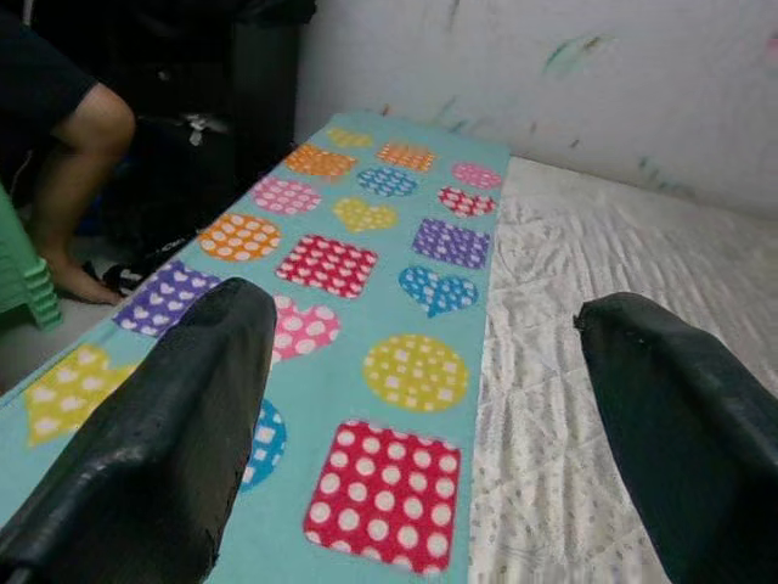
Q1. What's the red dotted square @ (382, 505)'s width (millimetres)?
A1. approx. 133 millimetres

